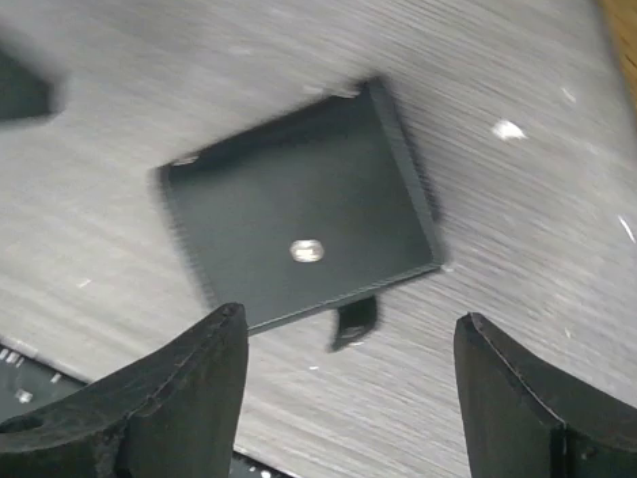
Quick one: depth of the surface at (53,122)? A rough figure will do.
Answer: Roughly 27 cm from the viewpoint.
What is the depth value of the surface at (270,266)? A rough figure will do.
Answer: Somewhere near 25 cm.
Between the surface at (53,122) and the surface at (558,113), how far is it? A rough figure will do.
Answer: My estimate is 22 cm.
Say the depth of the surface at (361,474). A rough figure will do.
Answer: 28 cm from the camera.
